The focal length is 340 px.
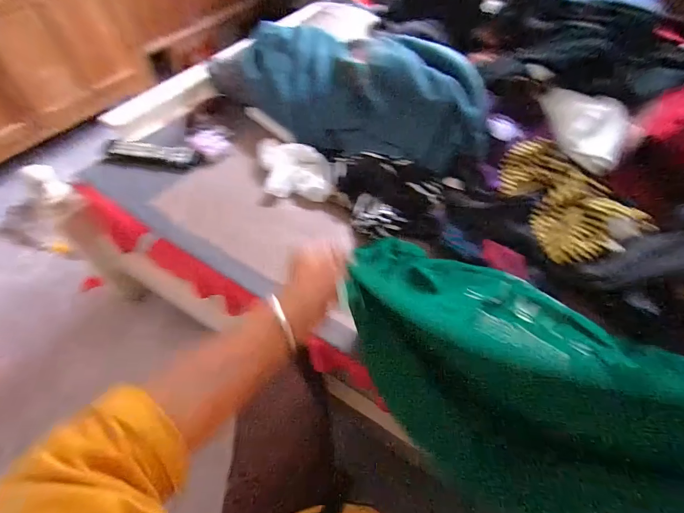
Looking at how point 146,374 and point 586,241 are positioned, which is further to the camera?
point 146,374

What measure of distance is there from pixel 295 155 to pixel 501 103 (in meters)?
0.481

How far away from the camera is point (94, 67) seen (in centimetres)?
123.3

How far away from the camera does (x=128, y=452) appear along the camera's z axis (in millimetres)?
230

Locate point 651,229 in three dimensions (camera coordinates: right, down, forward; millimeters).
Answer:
(564, -50, 614)

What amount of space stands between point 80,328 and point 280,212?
89.6 centimetres

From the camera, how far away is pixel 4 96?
105.8cm

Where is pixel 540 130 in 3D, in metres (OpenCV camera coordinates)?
(0.435, -0.275, 0.735)

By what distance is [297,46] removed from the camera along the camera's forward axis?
0.740m

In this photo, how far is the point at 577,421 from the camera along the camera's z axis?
0.494 meters

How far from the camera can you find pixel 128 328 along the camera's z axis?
1175 mm

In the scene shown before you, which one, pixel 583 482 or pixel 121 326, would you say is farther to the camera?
pixel 121 326

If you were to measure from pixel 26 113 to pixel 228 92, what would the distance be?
2.714 feet

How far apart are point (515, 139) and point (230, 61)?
0.669 metres

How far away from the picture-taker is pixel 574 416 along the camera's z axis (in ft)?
1.631

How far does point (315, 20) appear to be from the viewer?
38.59 inches

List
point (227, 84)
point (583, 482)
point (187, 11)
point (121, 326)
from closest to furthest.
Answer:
point (583, 482)
point (227, 84)
point (121, 326)
point (187, 11)

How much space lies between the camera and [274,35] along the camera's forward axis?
2.458 feet

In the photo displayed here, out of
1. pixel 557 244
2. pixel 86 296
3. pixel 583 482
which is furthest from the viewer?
pixel 86 296

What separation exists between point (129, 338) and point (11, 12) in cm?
104.1

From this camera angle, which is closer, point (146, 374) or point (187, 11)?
point (146, 374)

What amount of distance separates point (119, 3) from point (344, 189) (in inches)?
48.64

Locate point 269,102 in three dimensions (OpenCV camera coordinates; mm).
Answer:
(-168, -359, 781)
